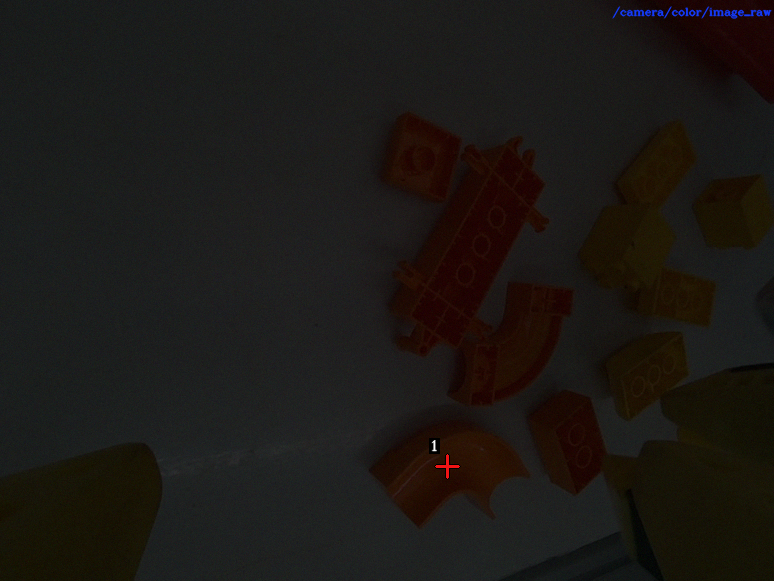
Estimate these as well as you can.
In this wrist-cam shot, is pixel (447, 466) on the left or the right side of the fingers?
Right.
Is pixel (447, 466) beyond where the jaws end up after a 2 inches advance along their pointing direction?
Yes.
